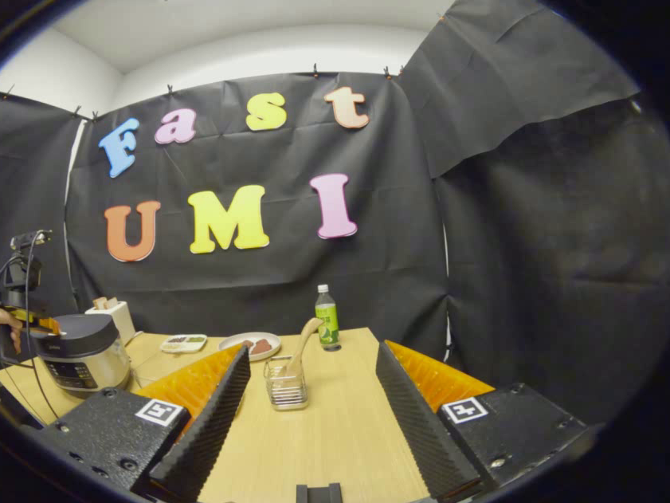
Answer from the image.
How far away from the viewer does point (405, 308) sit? Its depth is about 1.064 metres.
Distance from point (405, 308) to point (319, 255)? ~0.462 metres
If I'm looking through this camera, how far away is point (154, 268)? Depth: 0.945 metres.
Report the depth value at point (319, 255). I'd estimate 1.059 metres.
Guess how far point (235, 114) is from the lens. The depth is 0.999 metres.
